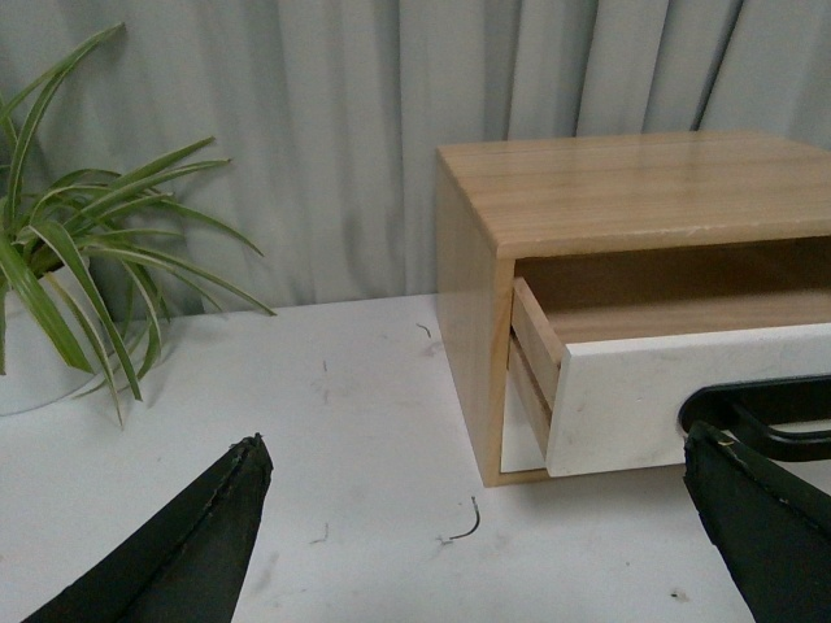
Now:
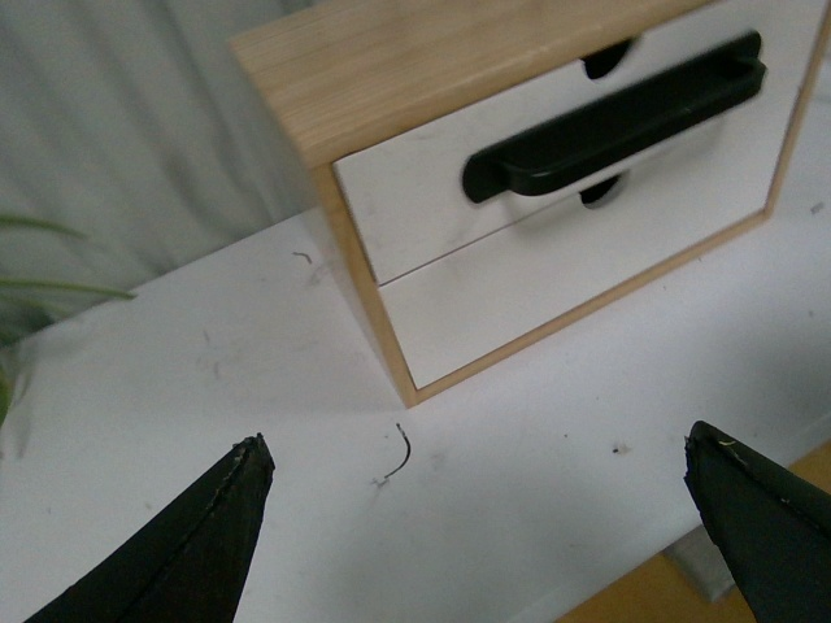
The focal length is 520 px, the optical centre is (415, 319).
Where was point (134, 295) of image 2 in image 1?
[275, 313]
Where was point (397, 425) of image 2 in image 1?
[473, 497]
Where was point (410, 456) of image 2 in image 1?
[478, 528]
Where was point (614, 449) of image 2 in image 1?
[673, 594]
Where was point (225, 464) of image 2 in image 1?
on the gripper
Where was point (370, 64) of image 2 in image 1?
[558, 197]
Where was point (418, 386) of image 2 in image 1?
[502, 470]
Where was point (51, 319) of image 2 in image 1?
[204, 310]
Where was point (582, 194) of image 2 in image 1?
hidden
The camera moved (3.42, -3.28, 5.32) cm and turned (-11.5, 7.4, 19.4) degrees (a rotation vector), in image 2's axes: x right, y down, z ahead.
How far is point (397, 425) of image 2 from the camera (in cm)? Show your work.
In image 1: (473, 497)
Lens distortion: small
Without the rotation = (473, 497) rotated by (11.5, -7.4, -19.4) degrees = (441, 370)
Shift in y = 370 - 425 = -55 px
Pixels from centre = 370 - 319 = 51 px
Depth = (focal length × move down - pixels from centre × move ahead) / shift = (520 × (-3.28) - 51 × 5.32) / (-55) = (-1705.6 - 271.32) / (-55) = -1976.92 / (-55) = 35.9 cm
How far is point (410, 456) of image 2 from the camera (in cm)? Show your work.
In image 1: (478, 528)
Lens distortion: small
Without the rotation = (478, 528) rotated by (11.5, -7.4, -19.4) degrees = (455, 395)
Shift in y = 395 - 456 = -61 px
Pixels from centre = 395 - 319 = 76 px
Depth = (focal length × move down - pixels from centre × move ahead) / shift = (520 × (-3.28) - 76 × 5.32) / (-61) = (-1705.6 - 404.32) / (-61) = -2109.92 / (-61) = 34.6 cm
